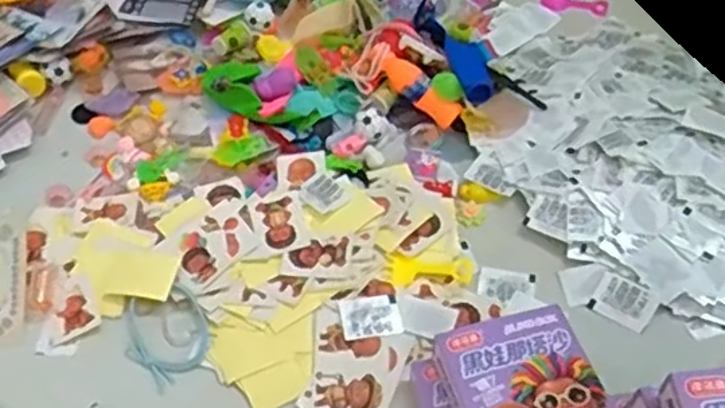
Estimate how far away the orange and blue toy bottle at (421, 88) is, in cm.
50.7
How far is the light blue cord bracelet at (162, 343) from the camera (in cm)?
43.6
